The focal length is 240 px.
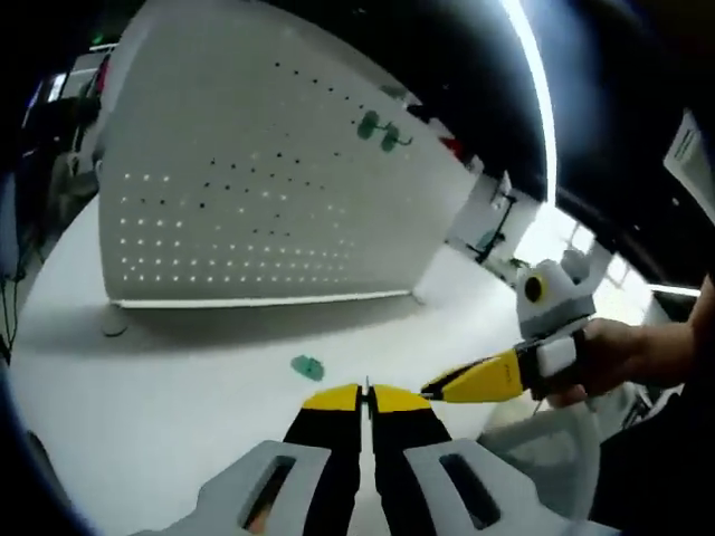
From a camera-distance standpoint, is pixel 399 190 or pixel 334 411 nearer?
pixel 334 411

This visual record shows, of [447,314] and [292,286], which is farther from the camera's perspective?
[447,314]

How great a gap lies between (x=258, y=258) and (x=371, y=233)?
0.208m

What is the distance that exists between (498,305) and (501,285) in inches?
26.62

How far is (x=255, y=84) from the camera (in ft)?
0.574

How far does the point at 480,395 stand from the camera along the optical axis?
0.112 meters

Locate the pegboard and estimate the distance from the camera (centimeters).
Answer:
(257, 168), 24.2 centimeters

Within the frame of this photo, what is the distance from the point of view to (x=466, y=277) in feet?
3.987

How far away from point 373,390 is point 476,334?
2.098 feet

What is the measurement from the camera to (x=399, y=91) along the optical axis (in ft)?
7.909

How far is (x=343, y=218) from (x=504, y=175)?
2.115 meters

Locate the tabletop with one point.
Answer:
(168, 381)

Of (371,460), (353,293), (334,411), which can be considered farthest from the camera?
(353,293)

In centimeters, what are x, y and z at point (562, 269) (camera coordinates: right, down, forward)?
(17.7, -0.3, 15.4)

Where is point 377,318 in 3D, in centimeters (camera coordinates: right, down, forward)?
(3.3, 9.5, 48.7)

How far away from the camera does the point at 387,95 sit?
0.896 feet

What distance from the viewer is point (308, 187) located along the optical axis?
0.301m

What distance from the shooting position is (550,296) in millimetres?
156

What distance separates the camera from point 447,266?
124.0 cm
